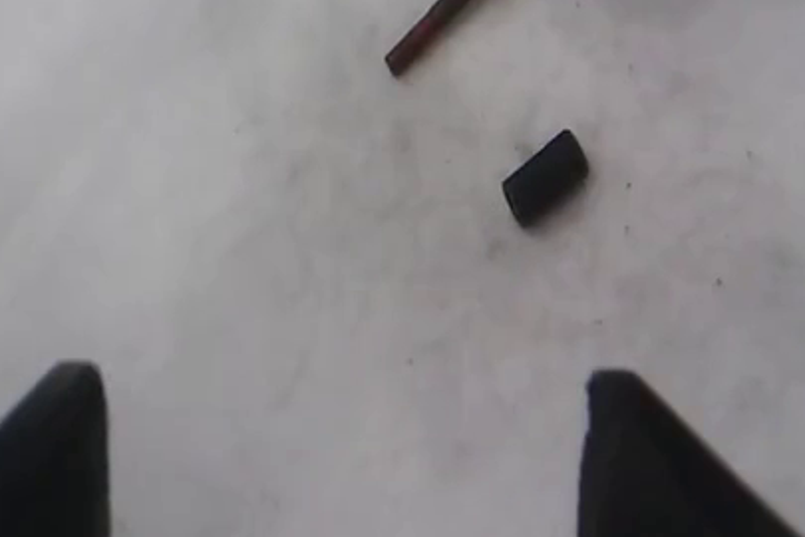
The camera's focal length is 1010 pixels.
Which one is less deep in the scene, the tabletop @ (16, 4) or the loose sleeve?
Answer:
The loose sleeve
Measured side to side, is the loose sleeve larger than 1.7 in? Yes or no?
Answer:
No
